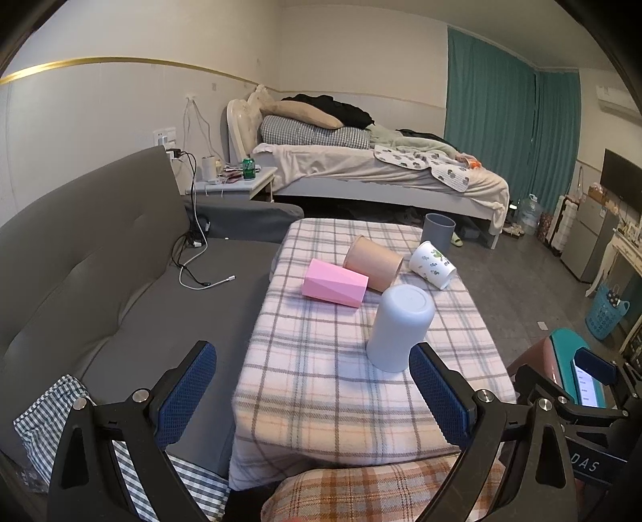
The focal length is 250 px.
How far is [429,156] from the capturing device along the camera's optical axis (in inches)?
60.50

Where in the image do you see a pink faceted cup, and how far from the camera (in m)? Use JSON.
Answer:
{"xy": [335, 282], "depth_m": 0.380}

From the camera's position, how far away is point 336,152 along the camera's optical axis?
1.51 meters

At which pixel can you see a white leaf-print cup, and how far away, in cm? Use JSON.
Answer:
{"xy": [432, 265], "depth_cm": 42.9}

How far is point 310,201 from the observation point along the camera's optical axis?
1972mm

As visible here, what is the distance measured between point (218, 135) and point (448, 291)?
158.5 centimetres

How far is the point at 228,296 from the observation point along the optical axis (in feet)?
2.35

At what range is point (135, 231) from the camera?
0.67 metres

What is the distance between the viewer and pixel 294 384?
28.6 centimetres

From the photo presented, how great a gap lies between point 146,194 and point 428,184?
1.63 m

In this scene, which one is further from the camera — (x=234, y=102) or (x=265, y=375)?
(x=234, y=102)

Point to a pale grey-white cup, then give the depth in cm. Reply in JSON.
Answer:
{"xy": [400, 327], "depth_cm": 25.9}

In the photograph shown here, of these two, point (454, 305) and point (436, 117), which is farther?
point (436, 117)

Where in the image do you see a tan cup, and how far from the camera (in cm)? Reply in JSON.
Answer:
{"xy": [373, 263], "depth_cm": 39.9}

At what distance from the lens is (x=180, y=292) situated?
0.72 meters

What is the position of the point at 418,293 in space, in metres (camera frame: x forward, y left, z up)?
(0.276, -0.128, -0.022)

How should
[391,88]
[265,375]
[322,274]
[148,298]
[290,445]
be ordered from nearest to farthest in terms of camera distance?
[290,445] → [265,375] → [322,274] → [148,298] → [391,88]

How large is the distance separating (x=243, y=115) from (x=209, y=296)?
141.0 cm

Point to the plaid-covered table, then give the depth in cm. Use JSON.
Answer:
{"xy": [321, 386], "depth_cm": 28.4}

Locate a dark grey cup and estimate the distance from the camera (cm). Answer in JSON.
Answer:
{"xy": [438, 233], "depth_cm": 46.7}

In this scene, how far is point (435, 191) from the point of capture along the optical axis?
1494 mm

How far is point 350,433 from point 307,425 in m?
0.05

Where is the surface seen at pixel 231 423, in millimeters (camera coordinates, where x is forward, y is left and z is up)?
(414, 161, -297)
